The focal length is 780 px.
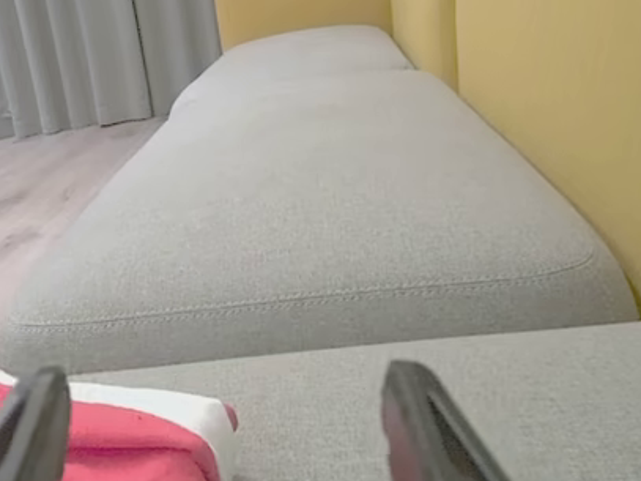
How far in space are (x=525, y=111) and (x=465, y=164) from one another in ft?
0.73

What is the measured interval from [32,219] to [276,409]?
6.818 feet

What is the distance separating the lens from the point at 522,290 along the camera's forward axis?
0.64 m

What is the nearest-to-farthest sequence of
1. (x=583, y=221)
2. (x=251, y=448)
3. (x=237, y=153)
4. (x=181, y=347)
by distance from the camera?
(x=251, y=448), (x=181, y=347), (x=583, y=221), (x=237, y=153)

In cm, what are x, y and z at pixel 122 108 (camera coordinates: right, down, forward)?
(-98.1, -65.2, 382.6)

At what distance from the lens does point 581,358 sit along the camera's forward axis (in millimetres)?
418

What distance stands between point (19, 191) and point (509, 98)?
6.646 ft

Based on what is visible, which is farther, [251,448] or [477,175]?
[477,175]

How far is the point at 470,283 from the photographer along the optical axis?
63.7 centimetres

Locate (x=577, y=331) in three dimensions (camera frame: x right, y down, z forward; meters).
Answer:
(0.146, 0.054, 0.465)

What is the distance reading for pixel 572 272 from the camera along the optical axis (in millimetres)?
654

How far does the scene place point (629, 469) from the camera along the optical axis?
12.34 inches

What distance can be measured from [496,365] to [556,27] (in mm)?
592

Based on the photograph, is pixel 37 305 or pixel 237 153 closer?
pixel 37 305

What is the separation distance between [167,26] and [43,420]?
12.571 feet

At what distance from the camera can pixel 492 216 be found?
72.0cm

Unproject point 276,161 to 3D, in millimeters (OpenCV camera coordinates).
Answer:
(-54, -92, 940)

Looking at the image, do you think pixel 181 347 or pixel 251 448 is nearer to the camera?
pixel 251 448

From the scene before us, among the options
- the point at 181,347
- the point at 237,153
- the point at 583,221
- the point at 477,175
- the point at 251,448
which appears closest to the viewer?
the point at 251,448

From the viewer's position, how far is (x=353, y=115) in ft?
3.82

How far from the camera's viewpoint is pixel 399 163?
879mm

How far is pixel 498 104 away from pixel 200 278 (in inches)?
27.41

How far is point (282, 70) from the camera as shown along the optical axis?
1.84 m
